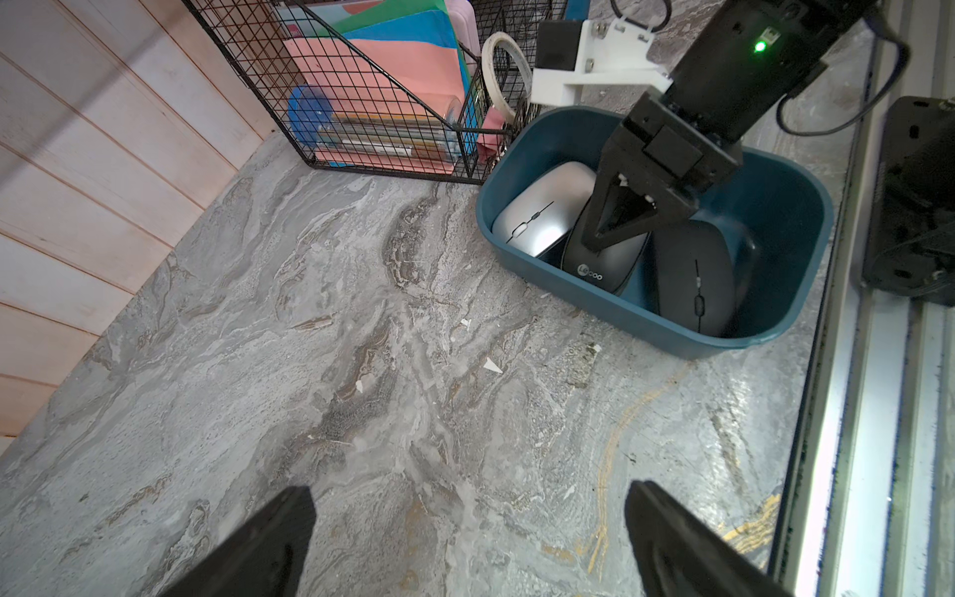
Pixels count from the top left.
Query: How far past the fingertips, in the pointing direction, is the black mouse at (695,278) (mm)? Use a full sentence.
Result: Depth-wise, along the approach, the black mouse at (695,278) lies in front of the fingers by 189 millimeters.
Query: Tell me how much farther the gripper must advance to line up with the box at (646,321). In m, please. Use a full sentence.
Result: Only counting the approach direction, the box at (646,321) is forward of the fingertip plane by 0.144 meters.
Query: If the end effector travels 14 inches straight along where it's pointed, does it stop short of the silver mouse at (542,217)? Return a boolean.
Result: false
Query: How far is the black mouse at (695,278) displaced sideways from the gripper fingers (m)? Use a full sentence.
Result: The off-center distance of the black mouse at (695,278) from the gripper centerline is 0.184 meters right.
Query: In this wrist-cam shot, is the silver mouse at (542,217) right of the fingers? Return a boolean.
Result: true
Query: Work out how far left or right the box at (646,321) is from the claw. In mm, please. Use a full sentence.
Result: The arm's lateral step to align the jaws with the box at (646,321) is 125 millimeters right.
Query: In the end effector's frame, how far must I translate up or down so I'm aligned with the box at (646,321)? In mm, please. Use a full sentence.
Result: The gripper's vertical error to the box at (646,321), expressed in its own frame, is 28 millimeters down.
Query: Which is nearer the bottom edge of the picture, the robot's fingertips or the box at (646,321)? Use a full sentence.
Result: The robot's fingertips are closer to the bottom edge than the box at (646,321).
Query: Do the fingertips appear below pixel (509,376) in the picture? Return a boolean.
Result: True.
